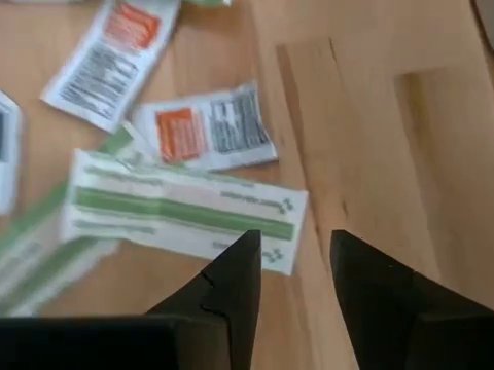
- Would the hand remain short of the narrow green-striped white paper strip at (174, 209) following a 10 mm forward move along its axis?
- yes
- Give the lateral move that would center the gripper on the narrow green-striped white paper strip at (174, 209). I need it in mm.
- left by 48 mm
- in gripper frame, up/down to the narrow green-striped white paper strip at (174, 209), in mm?
- up by 1 mm
